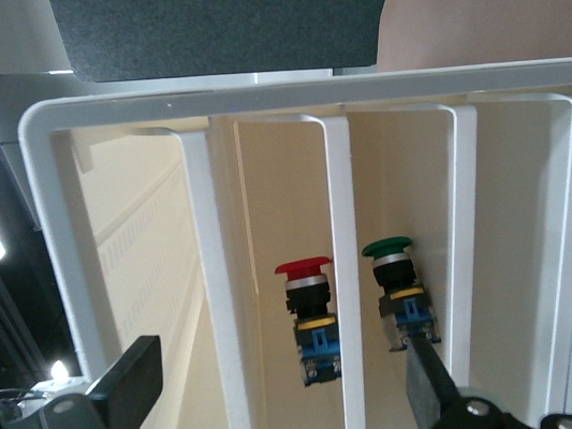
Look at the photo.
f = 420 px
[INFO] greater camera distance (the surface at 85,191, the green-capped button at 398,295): The green-capped button at 398,295.
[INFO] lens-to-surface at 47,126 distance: 18.2 centimeters.
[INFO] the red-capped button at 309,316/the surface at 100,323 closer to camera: The surface at 100,323.
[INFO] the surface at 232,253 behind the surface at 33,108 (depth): 4.2 centimeters.
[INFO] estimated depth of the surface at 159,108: 18.2 centimeters.
